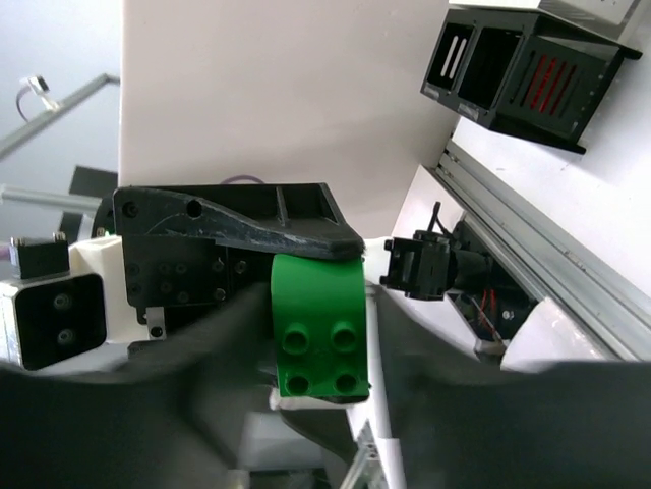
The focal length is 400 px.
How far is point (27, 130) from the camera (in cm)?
109.9
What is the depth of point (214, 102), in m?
0.658
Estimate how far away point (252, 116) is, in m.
0.682
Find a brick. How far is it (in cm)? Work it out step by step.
Position in the image: (318, 326)
Edges: (317, 261), (320, 397)
Apparent size = √((320 - 317)² + (397 - 261)²) = 136 px
Actual size ≈ 4.7 cm
Depth = focal length × actual size / apparent size = 400 × 4.7 / 136 = 13.8 cm
